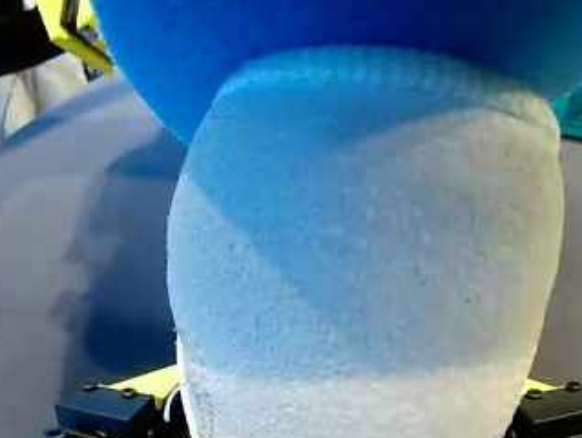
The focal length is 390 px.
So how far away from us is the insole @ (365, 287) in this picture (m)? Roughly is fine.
0.05
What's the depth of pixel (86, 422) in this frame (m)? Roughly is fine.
0.06
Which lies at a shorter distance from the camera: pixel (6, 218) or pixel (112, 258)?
pixel (112, 258)
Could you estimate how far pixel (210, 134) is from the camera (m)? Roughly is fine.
0.06
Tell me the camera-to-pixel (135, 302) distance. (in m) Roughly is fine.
0.17
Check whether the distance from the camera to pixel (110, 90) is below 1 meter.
yes
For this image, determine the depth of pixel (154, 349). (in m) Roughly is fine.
0.15
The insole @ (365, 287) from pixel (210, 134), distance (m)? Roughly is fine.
0.03
